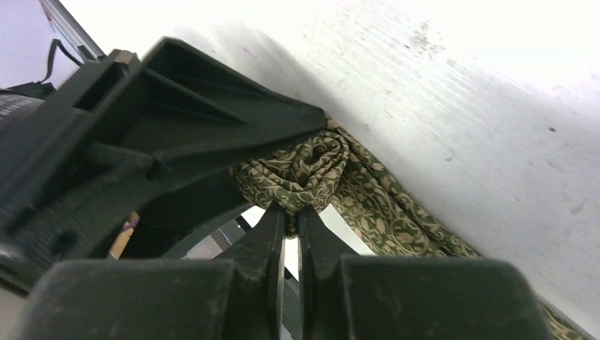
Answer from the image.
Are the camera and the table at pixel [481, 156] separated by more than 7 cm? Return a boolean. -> true
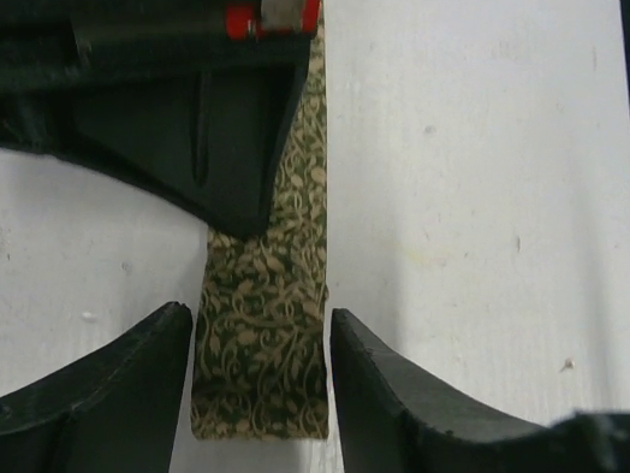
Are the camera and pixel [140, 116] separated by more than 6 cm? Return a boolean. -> true
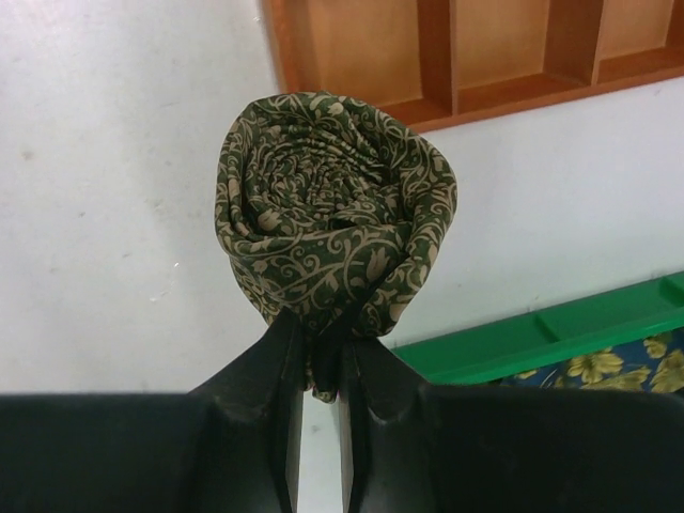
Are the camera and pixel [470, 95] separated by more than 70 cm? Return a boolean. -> false
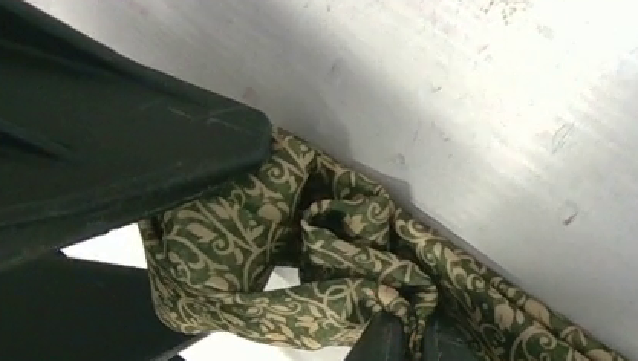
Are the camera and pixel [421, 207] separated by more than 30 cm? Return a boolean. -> false
